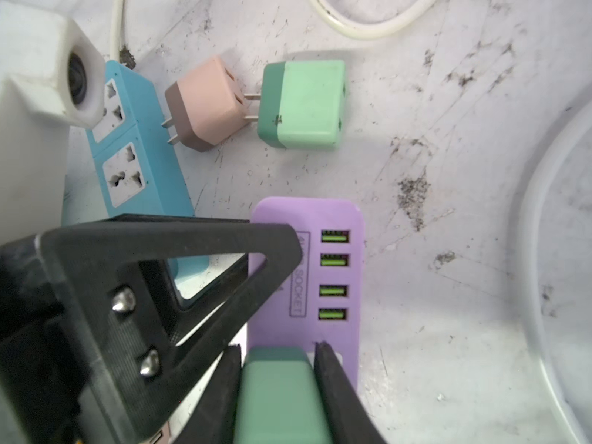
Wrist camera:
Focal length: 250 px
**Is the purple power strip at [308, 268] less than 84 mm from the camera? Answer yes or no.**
no

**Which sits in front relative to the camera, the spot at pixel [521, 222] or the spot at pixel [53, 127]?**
the spot at pixel [53, 127]

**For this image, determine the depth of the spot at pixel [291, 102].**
about 135 mm

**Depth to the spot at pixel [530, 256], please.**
about 130 mm

